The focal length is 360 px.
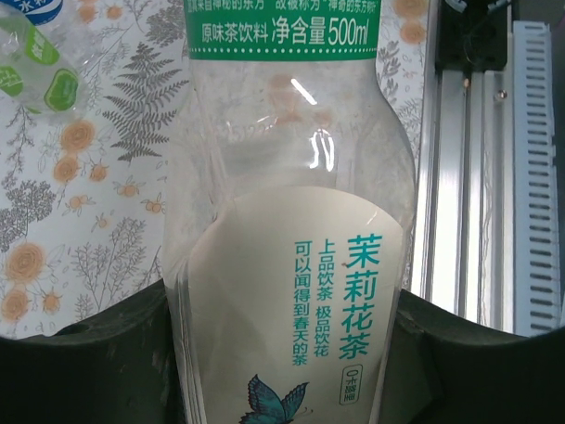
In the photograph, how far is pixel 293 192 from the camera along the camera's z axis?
6.3 cm

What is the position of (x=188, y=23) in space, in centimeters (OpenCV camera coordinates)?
(-1.8, -3.7, 7.1)

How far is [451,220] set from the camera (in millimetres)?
345

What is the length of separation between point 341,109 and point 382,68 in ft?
1.22

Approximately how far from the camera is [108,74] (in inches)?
16.83

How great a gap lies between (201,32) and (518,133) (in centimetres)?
39.3

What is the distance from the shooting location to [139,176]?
38.3cm

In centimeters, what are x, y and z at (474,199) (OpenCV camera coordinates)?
(18.4, -1.2, 35.0)

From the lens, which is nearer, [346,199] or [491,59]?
[346,199]

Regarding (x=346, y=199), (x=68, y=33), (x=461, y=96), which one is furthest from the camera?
(x=68, y=33)

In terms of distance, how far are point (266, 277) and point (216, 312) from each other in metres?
0.01

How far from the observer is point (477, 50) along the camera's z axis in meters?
0.39

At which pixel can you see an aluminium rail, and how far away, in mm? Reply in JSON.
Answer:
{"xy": [485, 179], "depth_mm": 354}

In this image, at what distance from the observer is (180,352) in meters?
0.09

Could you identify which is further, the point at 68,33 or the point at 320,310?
the point at 68,33

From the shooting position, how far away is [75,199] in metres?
0.38

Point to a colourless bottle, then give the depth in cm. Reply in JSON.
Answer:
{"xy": [290, 207], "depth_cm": 6.3}

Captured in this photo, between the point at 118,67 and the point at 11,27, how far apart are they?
0.12 m

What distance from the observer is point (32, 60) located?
1.095ft
